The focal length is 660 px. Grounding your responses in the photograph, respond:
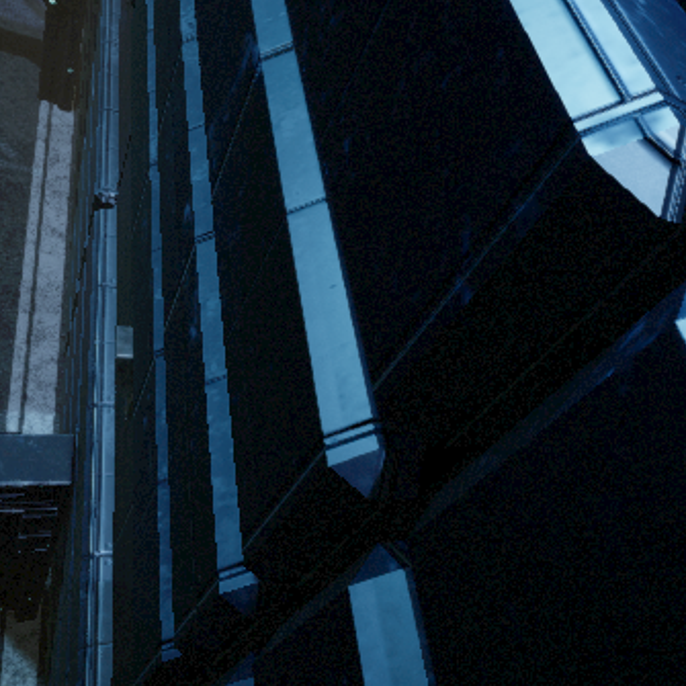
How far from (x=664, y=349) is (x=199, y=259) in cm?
254

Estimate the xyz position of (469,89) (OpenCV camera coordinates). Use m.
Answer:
(0.23, -0.44, 1.14)

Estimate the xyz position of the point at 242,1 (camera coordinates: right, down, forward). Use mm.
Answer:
(-364, -1341, 2721)

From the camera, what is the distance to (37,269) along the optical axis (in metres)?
14.7

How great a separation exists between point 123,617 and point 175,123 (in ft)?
11.7

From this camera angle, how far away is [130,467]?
5594mm

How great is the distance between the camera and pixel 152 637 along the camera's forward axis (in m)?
3.12

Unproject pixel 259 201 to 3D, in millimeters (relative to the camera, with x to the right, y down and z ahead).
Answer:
(-253, -462, 2250)

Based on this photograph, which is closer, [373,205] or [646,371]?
[646,371]

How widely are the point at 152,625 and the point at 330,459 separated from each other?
2.07m

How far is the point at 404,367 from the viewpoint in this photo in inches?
49.4

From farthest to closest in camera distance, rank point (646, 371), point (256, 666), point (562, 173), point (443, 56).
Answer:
point (256, 666) → point (443, 56) → point (562, 173) → point (646, 371)

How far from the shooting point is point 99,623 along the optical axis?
227 inches

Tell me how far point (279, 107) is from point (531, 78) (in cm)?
139

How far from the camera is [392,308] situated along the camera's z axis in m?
1.32

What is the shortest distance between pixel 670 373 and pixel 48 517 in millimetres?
8163

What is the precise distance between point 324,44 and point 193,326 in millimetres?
1472

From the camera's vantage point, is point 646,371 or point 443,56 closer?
point 646,371

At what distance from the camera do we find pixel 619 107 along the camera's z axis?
2.84ft

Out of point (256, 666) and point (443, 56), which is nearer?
point (443, 56)

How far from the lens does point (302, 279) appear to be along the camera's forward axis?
1836 mm

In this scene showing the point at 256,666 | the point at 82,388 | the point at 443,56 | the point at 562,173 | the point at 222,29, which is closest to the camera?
the point at 562,173

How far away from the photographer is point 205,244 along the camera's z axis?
306cm
